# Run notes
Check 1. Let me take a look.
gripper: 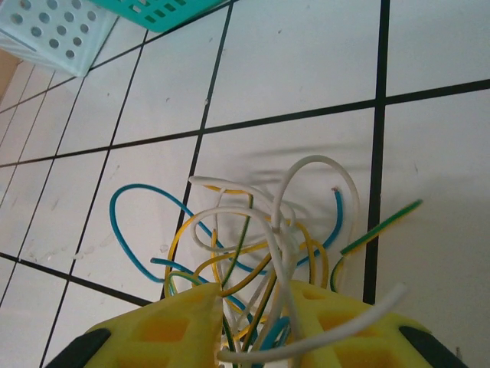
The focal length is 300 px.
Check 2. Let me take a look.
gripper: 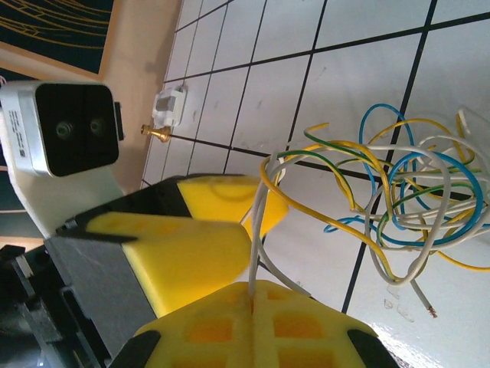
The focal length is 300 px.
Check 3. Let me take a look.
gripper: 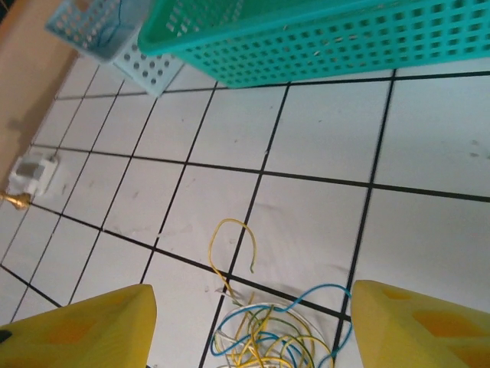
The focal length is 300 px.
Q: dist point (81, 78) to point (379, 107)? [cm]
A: 53.7 centimetres
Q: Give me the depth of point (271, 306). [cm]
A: 23.6 centimetres
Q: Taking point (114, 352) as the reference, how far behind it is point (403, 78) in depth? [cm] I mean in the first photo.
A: 6.2 centimetres
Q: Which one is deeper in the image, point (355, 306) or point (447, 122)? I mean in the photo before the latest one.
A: point (355, 306)
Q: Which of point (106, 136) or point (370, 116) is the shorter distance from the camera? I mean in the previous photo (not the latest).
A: point (106, 136)
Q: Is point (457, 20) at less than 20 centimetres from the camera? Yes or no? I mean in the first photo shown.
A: yes
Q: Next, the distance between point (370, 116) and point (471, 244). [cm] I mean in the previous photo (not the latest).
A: 10.3 centimetres
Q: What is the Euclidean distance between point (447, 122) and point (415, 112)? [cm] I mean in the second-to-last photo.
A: 2.1 centimetres
